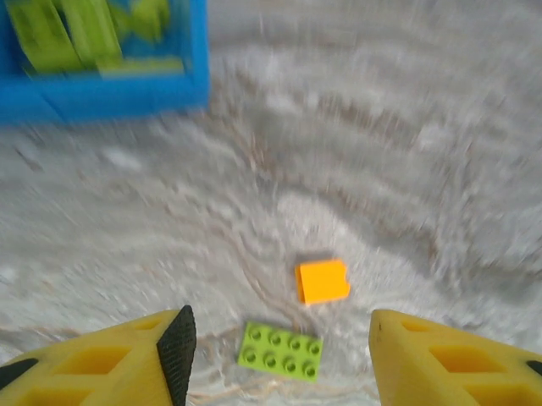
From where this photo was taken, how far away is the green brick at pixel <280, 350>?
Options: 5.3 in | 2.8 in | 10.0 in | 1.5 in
10.0 in
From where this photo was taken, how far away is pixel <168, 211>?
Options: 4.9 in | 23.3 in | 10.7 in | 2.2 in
10.7 in
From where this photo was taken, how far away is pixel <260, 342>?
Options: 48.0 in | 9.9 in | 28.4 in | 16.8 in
9.9 in
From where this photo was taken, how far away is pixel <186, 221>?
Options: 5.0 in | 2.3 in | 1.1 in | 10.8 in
10.8 in
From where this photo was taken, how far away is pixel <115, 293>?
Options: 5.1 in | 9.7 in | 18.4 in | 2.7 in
9.7 in
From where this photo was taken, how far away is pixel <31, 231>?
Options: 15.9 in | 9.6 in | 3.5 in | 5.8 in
9.6 in
